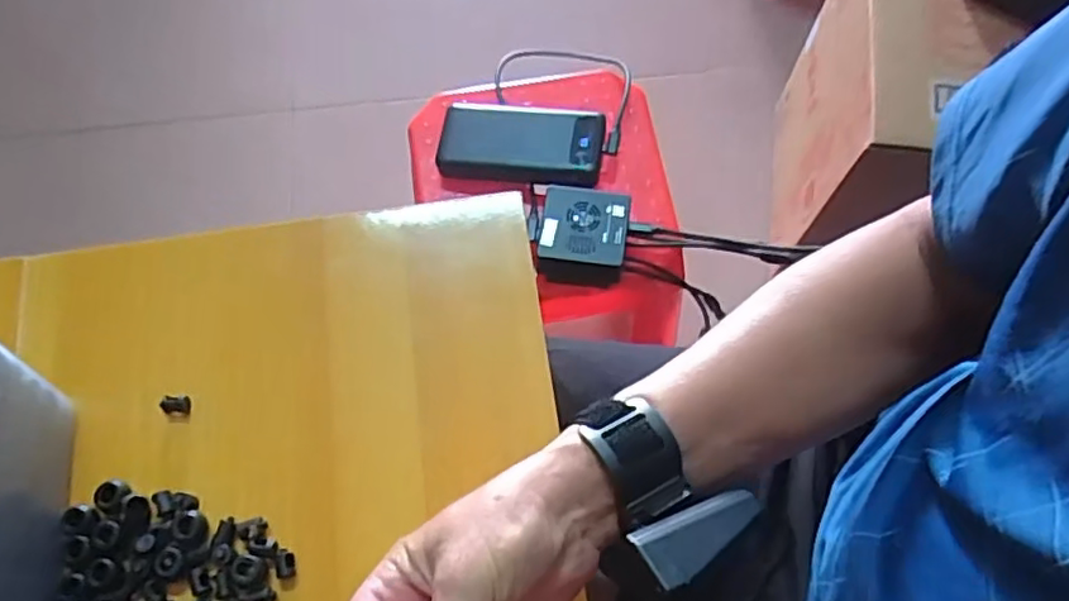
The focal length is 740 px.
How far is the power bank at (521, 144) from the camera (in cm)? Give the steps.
Edge pixels: (439, 139), (604, 150)
Actual size ≈ 16.0 cm
Size in the image = sqrt((604 - 439)^2 + (150 - 139)^2) = 165 px
Distance = focal length * actual size / size in the image = 740 * 16.0 / 165 = 71.8 cm
